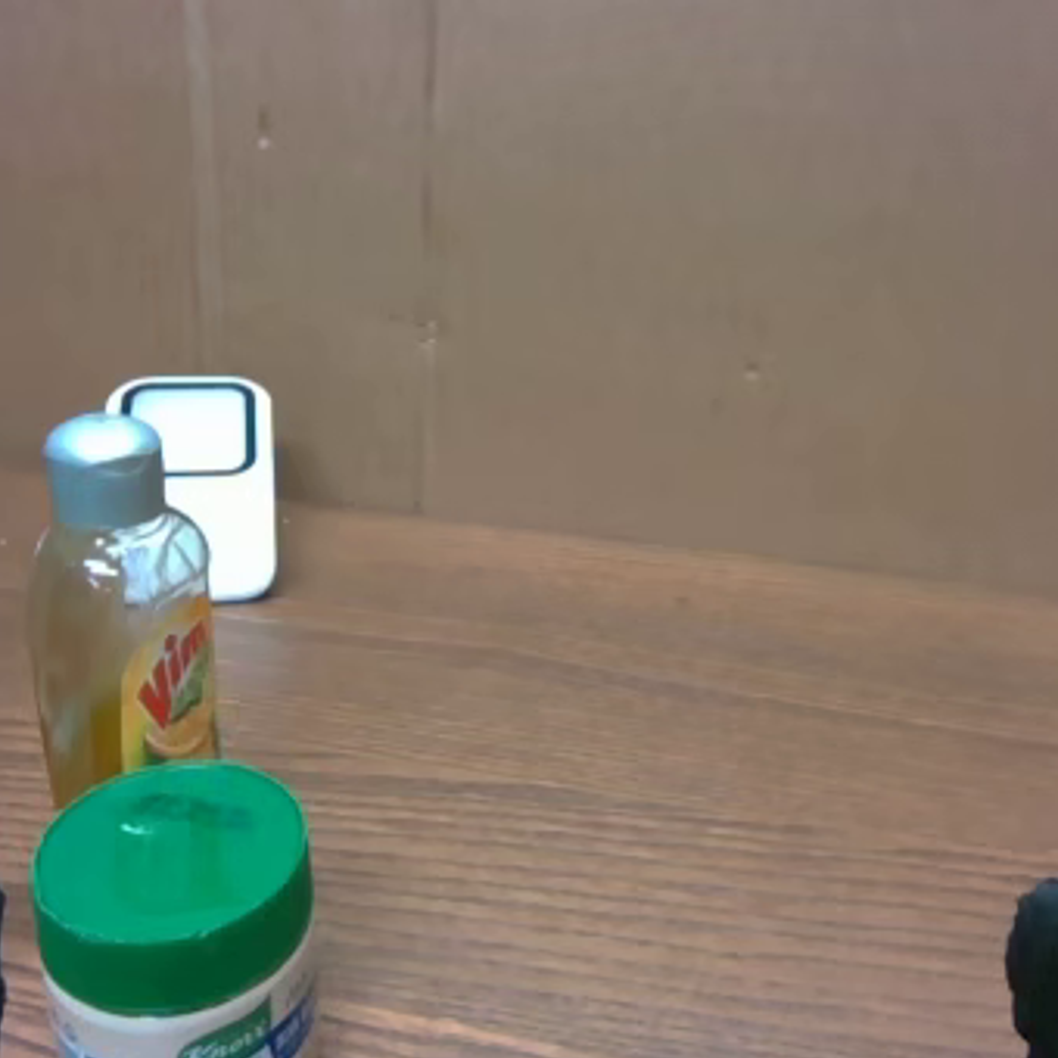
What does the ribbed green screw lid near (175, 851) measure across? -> About 6.3 cm across.
